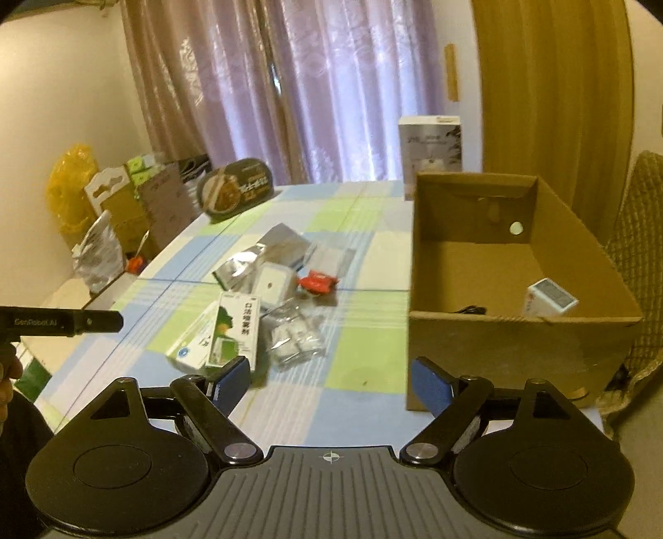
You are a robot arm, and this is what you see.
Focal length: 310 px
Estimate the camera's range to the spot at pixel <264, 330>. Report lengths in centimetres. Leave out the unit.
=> 38.3
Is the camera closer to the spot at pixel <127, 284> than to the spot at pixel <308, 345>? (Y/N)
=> N
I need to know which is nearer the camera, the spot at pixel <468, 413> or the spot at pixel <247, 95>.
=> spot at pixel <468, 413>
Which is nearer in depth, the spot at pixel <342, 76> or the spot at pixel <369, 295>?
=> spot at pixel <369, 295>
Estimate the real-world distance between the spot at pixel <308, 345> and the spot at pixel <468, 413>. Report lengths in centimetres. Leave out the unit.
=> 31.4
